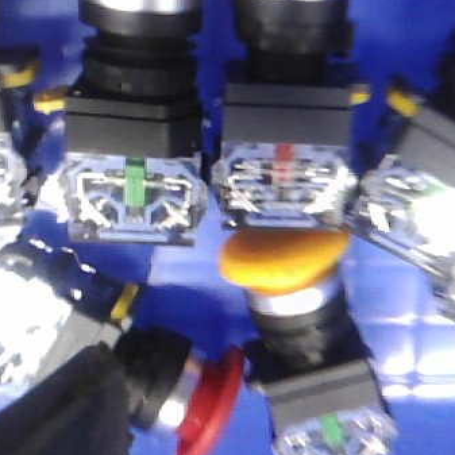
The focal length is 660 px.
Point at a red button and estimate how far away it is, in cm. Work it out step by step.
Location: (211, 408)
Endpoints: (190, 399), (230, 415)
Size in pixels = sqrt((230 - 190)**2 + (415 - 399)**2) = 43 px
Actual size ~ 1.2 cm
Depth = focal length * actual size / size in pixels = 660 * 1.2 / 43 = 18.4 cm
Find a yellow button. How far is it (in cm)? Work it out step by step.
Location: (282, 257)
Endpoints: (219, 261), (339, 261)
Size in pixels = 339 - 219 = 120 px
Actual size ~ 3.2 cm
Depth = focal length * actual size / size in pixels = 660 * 3.2 / 120 = 17.6 cm
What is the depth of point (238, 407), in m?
0.222
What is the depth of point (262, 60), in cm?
15.4
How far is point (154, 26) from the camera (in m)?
0.147
